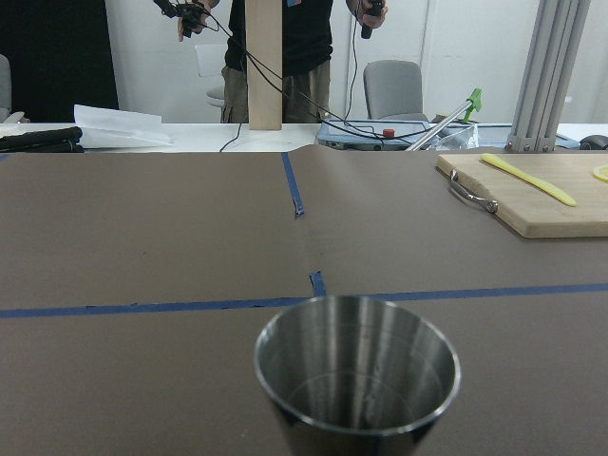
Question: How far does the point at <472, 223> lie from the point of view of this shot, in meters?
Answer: The point at <472, 223> sits 0.462 meters from the camera.

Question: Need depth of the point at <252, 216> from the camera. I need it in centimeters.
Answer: From where the picture was taken, the point at <252, 216> is about 47.0 centimeters away.

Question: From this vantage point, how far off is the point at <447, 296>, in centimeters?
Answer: The point at <447, 296> has a depth from the camera of 34.0 centimeters.

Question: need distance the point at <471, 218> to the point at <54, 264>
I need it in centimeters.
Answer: The distance from the point at <471, 218> to the point at <54, 264> is 40.5 centimeters.

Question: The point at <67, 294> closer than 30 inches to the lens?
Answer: yes

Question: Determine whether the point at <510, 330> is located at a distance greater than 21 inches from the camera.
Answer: no

